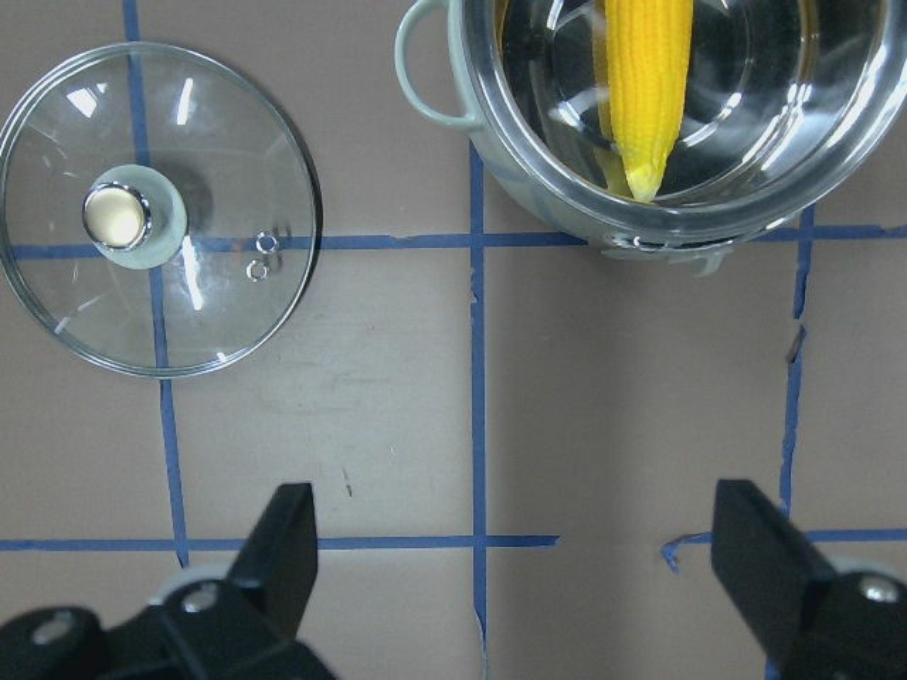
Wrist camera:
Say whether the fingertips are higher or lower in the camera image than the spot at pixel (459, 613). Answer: higher
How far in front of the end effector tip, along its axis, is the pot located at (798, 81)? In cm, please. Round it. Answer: 26 centimetres
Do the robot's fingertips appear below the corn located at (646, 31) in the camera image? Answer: yes
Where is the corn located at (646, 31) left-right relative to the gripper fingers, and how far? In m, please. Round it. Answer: 0.08 metres right
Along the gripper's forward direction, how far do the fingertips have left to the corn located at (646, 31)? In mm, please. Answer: 250 millimetres
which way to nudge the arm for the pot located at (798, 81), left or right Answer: right
